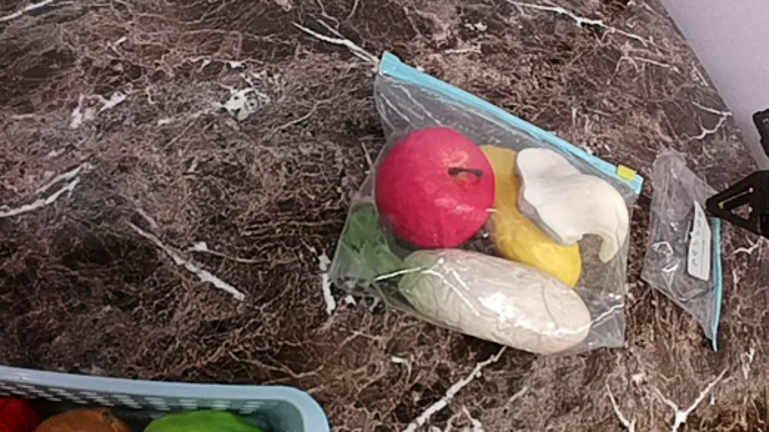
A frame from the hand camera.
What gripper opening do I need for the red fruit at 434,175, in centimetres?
7.4 cm
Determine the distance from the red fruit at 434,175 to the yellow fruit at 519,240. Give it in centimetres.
7.7 cm
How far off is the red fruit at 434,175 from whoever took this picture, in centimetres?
30.0 cm
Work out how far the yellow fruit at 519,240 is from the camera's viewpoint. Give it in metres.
0.328 m
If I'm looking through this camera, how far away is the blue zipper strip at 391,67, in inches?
14.1 in
